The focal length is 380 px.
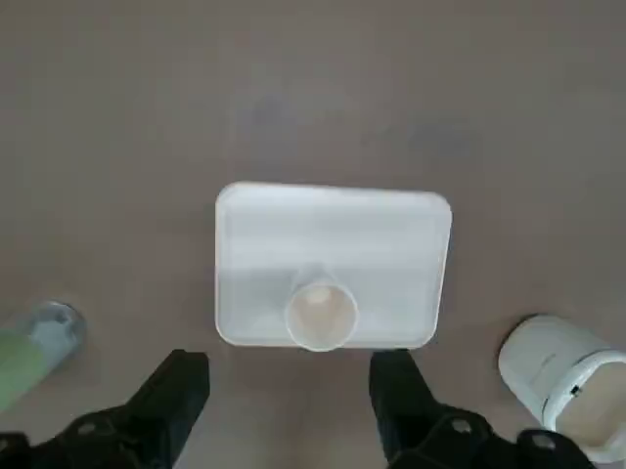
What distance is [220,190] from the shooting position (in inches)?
18.58

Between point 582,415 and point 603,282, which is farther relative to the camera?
point 603,282

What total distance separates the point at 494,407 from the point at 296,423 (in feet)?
0.986

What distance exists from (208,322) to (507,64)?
0.505 m

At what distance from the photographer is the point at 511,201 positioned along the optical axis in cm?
50.4

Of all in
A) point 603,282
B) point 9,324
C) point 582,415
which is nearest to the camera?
point 9,324

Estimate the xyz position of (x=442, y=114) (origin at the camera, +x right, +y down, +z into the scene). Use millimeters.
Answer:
(159, -156, 473)

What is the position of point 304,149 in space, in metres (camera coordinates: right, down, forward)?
(-0.014, -0.111, 0.469)

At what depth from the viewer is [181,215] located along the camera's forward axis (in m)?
0.475

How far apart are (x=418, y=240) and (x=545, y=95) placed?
24.4 centimetres

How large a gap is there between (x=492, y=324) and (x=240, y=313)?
1.172 feet

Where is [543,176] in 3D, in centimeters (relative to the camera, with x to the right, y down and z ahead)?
(30.2, -8.3, 49.9)

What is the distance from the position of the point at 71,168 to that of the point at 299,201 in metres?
0.278

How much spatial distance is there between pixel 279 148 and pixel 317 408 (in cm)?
37.1

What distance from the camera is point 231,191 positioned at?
470 millimetres

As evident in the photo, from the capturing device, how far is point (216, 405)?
0.534 metres

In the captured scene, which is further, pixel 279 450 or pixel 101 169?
pixel 279 450

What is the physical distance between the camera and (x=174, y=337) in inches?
20.00

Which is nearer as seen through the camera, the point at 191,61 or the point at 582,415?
the point at 191,61

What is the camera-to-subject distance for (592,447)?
1.523 ft

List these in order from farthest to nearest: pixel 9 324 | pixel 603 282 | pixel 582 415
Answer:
1. pixel 603 282
2. pixel 582 415
3. pixel 9 324

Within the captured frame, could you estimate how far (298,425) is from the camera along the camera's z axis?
0.550m

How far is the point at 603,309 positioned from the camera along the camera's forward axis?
54.9 centimetres
